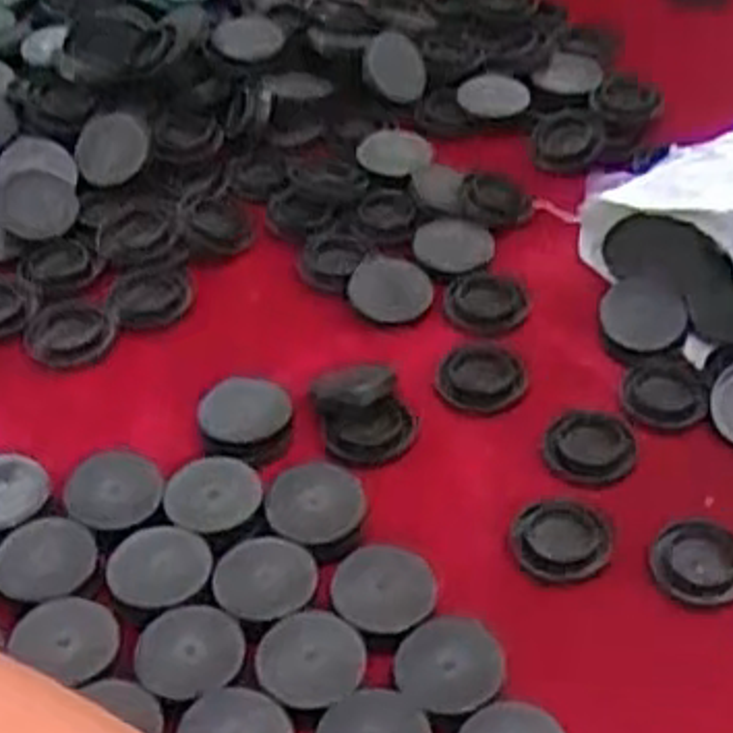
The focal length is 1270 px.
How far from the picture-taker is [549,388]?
46.7 cm

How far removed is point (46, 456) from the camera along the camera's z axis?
0.445 metres

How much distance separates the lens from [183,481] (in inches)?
17.11

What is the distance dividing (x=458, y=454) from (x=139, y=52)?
0.891ft

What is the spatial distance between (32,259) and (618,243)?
0.779 feet

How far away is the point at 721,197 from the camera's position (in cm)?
44.5

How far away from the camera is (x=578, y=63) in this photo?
596 mm

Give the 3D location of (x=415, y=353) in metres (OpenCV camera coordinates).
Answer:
(0.018, -0.005, 0.480)

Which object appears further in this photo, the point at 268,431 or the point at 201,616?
the point at 268,431

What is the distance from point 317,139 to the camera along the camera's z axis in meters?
0.575

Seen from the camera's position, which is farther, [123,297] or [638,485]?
[123,297]

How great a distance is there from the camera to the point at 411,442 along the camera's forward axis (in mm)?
449

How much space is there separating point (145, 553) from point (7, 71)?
289 mm

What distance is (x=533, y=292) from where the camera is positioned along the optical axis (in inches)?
19.66

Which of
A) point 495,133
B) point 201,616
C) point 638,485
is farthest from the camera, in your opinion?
point 495,133

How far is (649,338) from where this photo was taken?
0.487m

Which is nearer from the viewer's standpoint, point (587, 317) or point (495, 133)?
point (587, 317)

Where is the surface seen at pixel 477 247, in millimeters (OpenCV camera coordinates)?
(46, -49, 524)

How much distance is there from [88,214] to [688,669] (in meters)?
0.302

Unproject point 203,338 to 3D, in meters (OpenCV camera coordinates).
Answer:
(-0.061, -0.010, 0.478)

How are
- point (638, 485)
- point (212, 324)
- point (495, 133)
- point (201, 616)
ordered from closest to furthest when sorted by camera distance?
point (201, 616), point (638, 485), point (212, 324), point (495, 133)

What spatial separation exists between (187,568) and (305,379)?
3.44 inches

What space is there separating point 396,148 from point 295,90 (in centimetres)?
6.7
